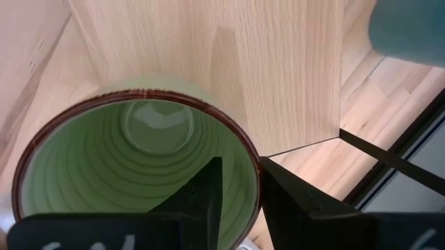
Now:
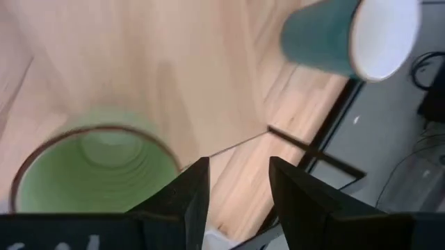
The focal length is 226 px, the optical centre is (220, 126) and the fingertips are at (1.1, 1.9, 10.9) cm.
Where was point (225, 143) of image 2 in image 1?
[283, 145]
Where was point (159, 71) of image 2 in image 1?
[218, 40]
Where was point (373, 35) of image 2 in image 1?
out of view
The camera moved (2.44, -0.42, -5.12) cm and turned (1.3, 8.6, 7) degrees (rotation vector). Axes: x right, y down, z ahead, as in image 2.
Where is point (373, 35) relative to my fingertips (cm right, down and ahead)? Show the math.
In image 1: out of view, so can't triangulate
Estimated depth: about 22.2 cm
Right of the camera: about 15.2 cm
Down from the camera: about -9.0 cm
From the fingertips = (right, down, depth) - fingertips = (15.2, -9.0, 22.2) - (1.1, 1.9, 10.9) = (14.1, -10.9, 11.3) cm
Would the fingertips close on that exact spot? no
